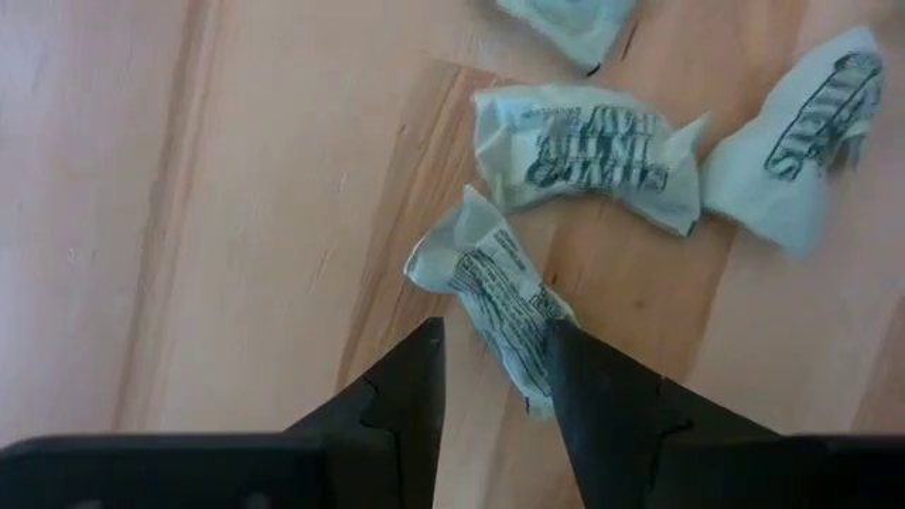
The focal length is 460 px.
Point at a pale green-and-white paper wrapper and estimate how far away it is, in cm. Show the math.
Position in the image: (570, 140)
Opposite edges: (474, 138), (695, 169)
Apparent span = √((695 − 474)² + (169 − 138)²) = 223 px
True span ≈ 5.1 cm
Distance = focal length × true span ÷ apparent span = 460 × 5.1 ÷ 223 = 10.5 cm
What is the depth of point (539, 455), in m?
0.117
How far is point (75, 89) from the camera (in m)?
0.110
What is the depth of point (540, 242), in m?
0.111
